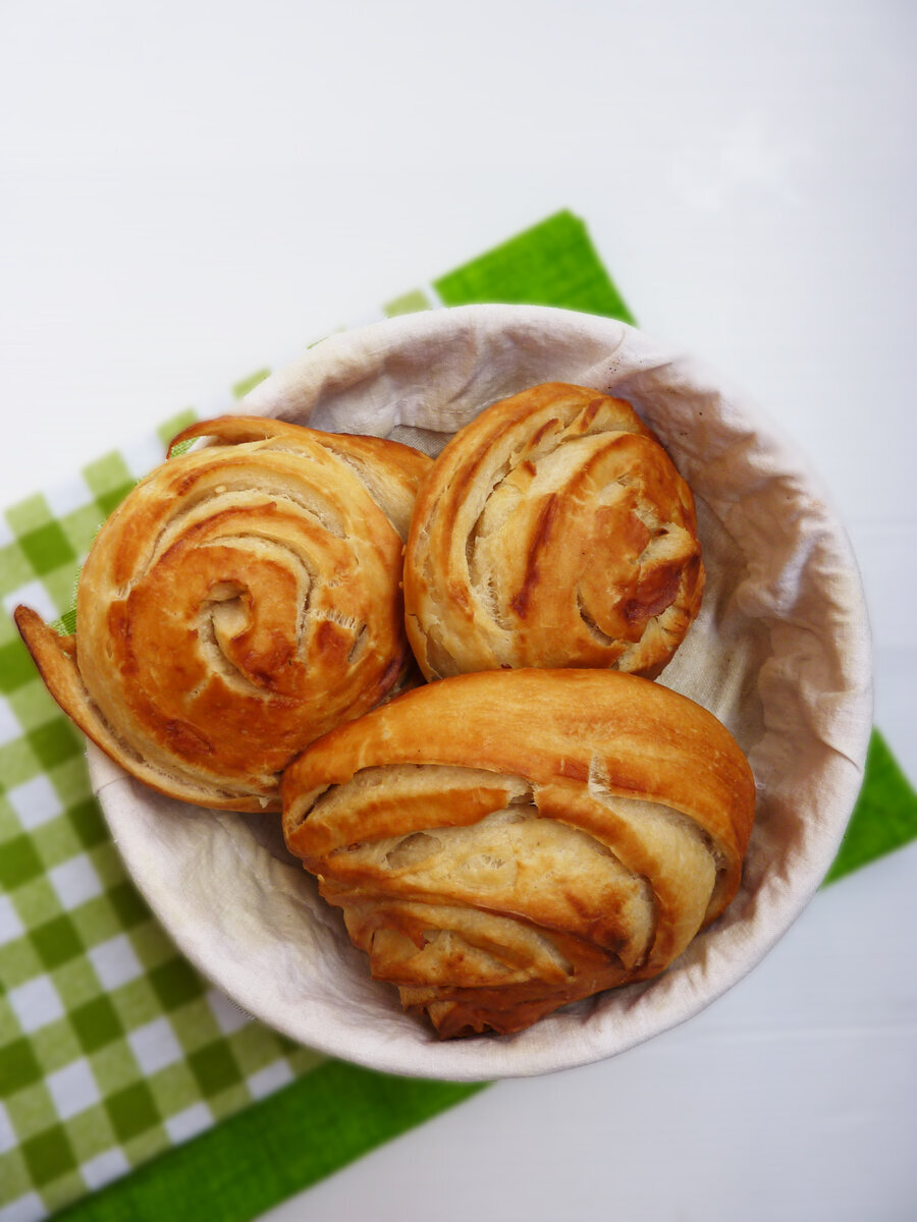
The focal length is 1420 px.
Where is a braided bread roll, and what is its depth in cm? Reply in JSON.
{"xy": [524, 838], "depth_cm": 37.6}
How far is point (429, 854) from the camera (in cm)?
38.3
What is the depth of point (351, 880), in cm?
39.1
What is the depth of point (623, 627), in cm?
40.1
